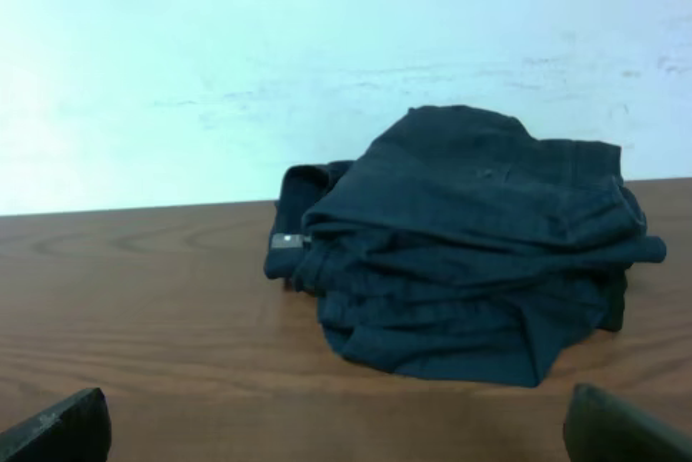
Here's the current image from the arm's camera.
(1) Compute the distance along the gripper's forward axis from the finger tips to the blue garment @ (462, 245). I need it in centimeters.
Solution: Around 25.3 centimeters.
(2) In this wrist-cam shot, is the blue garment @ (462, 245) on the left or the right side of the fingers?
Solution: Right.
